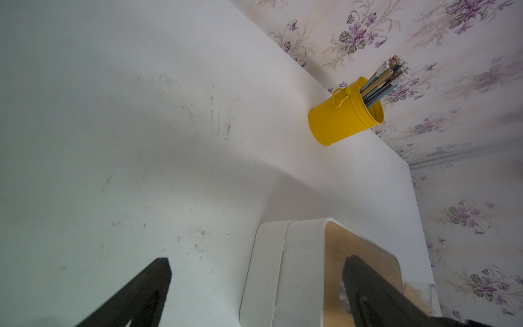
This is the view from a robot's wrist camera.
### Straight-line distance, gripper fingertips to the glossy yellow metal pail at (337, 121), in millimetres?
It measures 336 millimetres.

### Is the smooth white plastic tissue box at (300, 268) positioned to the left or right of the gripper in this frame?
Easy: right.

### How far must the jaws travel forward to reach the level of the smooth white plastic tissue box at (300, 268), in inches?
2.1 inches from the fingertips.

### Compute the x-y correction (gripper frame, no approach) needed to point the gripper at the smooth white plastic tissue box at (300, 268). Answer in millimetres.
Shift 41 millimetres right and 80 millimetres down.

